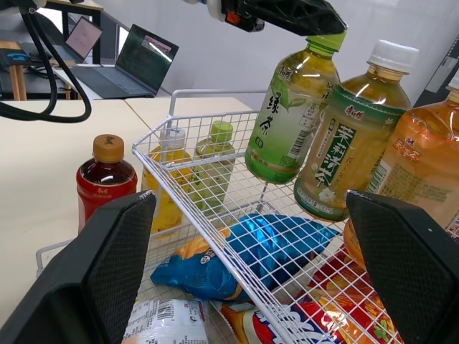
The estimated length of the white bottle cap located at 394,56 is 3.1 cm.
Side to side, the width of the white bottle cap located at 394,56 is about 1.8 cm.
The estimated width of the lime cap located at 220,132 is 3.1 cm.
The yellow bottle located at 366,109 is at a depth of 20.8 cm.
